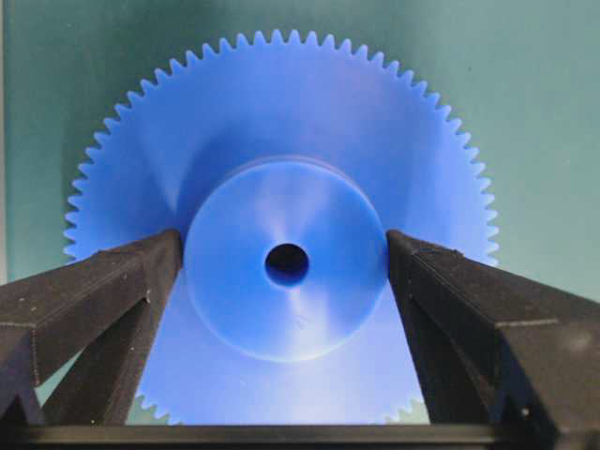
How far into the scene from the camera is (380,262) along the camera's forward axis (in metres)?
0.165

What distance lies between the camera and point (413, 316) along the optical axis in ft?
0.466

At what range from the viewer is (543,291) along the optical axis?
0.113m

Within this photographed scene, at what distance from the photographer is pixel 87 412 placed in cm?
12.4

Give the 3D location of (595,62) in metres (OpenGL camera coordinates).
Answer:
(0.094, 0.049, -0.182)

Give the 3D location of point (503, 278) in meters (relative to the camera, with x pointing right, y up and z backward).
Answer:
(0.043, -0.012, -0.120)

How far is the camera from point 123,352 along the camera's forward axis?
13.6cm

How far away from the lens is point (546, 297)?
0.108m

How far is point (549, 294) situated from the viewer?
11.0 cm

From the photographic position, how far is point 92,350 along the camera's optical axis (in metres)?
0.134

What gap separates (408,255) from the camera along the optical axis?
0.143m
